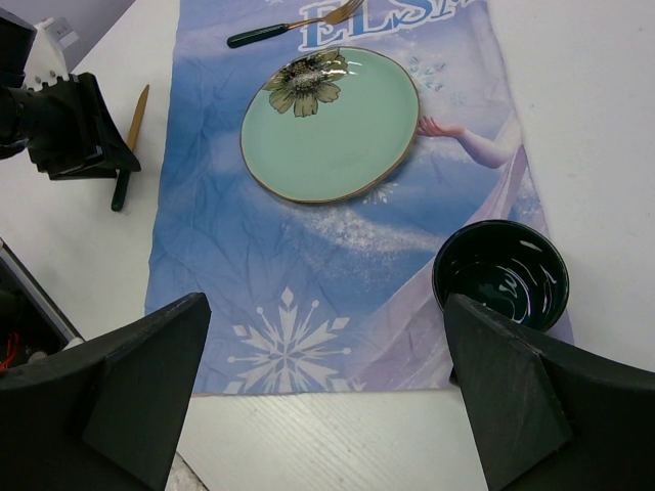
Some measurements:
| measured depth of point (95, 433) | 78 mm. |
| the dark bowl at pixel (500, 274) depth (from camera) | 342 mm. |
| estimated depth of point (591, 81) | 390 mm. |
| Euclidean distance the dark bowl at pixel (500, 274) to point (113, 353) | 322 mm. |
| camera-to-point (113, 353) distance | 87 mm. |
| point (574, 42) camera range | 409 mm. |
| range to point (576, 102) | 388 mm. |
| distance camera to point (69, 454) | 71 mm. |
